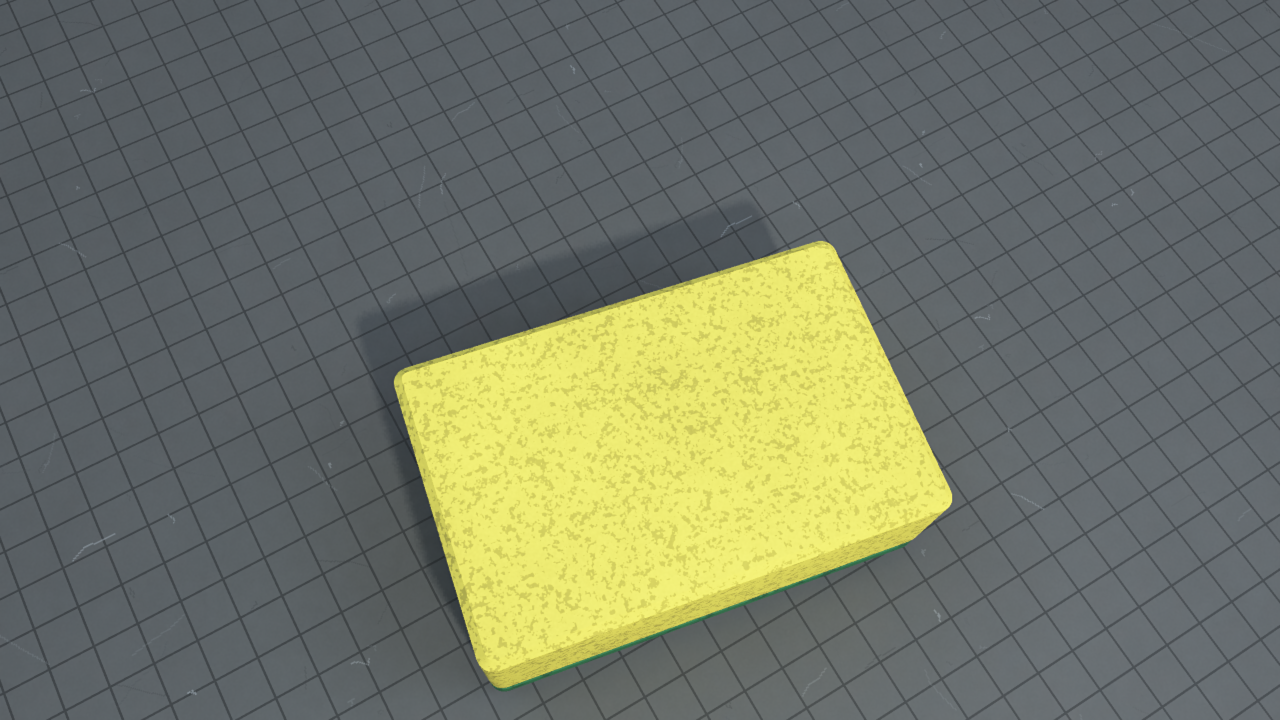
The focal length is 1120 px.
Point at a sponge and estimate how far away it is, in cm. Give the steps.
Pixel: (665, 461)
Opposite edges: (439, 535), (898, 382)
Size in the image = √((898 - 439)² + (535 - 382)²) = 484 px
True size ≈ 10.6 cm
Distance = focal length × true size / size in the image = 1120 × 10.6 / 484 = 24.5 cm
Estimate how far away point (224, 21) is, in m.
0.328
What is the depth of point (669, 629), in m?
0.261
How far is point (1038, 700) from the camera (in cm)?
26.3
